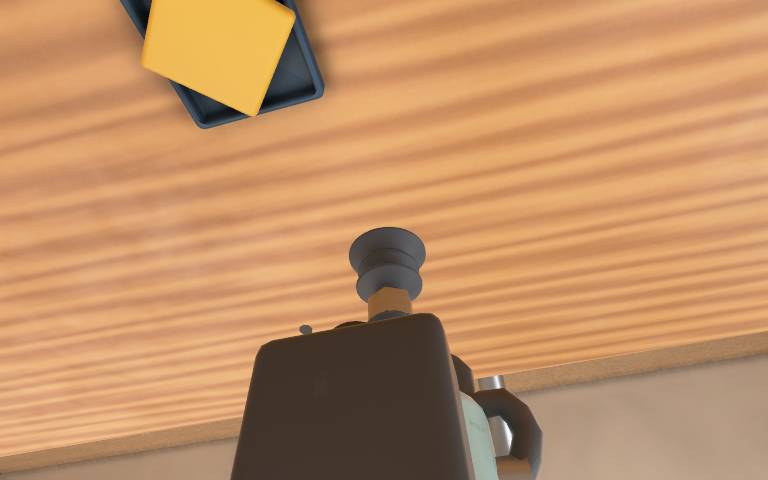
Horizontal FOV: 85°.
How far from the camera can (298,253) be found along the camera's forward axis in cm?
22.1

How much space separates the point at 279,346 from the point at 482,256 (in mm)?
176

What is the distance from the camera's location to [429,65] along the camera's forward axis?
15.7 centimetres

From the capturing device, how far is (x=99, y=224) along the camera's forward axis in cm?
20.2

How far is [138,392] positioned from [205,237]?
180 millimetres

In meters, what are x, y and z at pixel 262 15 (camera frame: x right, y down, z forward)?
(-0.038, -0.070, 0.131)

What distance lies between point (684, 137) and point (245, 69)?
18.4 centimetres

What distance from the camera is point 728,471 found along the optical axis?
151.9cm

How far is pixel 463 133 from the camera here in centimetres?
17.7

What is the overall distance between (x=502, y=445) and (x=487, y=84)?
2.664 ft

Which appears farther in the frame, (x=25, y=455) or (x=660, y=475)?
(x=25, y=455)

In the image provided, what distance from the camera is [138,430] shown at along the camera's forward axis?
356 millimetres

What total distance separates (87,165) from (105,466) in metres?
2.674

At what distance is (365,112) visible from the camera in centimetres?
16.9

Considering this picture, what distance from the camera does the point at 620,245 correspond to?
8.96 inches

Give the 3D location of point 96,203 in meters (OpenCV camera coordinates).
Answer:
(-0.133, -0.017, 0.194)

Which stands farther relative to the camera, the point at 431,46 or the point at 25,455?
the point at 25,455

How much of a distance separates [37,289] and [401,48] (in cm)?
23.5

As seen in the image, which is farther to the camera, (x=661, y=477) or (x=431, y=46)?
(x=661, y=477)

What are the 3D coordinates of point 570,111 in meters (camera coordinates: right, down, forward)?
(0.077, -0.053, 0.172)

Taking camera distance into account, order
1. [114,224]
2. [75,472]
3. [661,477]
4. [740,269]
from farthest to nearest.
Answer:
1. [75,472]
2. [661,477]
3. [740,269]
4. [114,224]

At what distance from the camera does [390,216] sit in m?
0.207

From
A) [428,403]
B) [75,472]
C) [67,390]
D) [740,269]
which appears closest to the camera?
[428,403]
